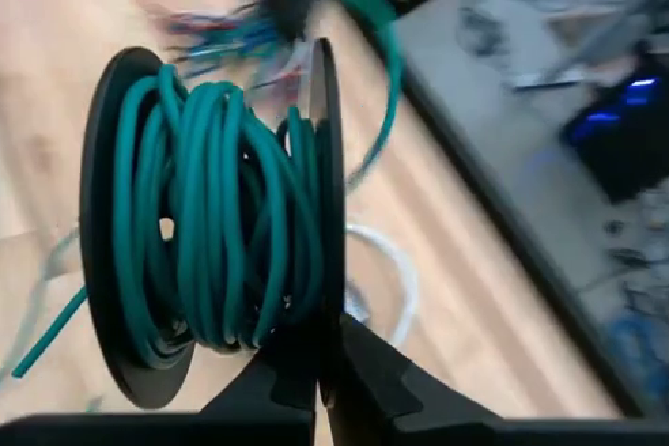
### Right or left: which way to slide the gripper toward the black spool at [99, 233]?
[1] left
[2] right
1

